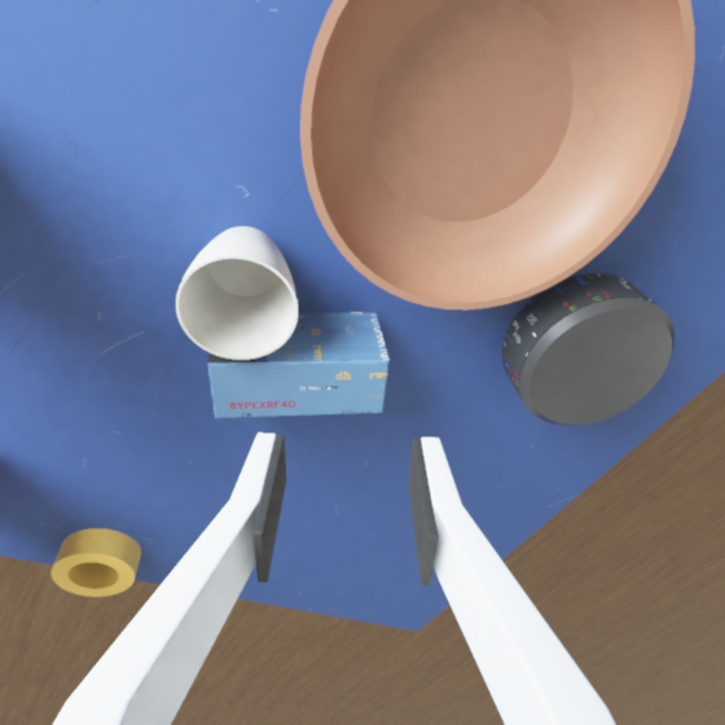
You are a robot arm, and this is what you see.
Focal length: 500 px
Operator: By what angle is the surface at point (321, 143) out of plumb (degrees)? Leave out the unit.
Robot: 33
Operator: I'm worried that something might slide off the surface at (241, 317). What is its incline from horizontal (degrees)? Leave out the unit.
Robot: 80
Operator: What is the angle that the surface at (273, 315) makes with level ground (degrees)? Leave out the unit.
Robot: 81
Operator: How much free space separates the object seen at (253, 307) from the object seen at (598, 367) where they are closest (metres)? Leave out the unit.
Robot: 0.124
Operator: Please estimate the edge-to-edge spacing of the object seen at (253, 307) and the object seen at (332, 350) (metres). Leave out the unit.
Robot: 0.006
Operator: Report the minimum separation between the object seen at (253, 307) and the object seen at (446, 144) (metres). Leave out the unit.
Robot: 0.022
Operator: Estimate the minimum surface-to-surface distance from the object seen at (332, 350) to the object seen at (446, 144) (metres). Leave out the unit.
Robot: 0.028
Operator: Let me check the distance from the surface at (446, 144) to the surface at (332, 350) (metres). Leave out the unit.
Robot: 0.104
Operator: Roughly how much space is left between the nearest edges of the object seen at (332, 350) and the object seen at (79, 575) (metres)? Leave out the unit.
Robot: 0.165
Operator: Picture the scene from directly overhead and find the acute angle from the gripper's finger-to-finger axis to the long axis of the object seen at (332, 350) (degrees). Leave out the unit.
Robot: 2
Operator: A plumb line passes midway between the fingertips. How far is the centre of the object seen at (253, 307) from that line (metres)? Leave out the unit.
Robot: 0.037
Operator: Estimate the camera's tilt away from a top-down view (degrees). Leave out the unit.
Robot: 37
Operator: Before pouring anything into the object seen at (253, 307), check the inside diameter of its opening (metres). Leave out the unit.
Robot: 0.046
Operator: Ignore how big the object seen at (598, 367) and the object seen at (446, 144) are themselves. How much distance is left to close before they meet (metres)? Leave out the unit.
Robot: 0.026
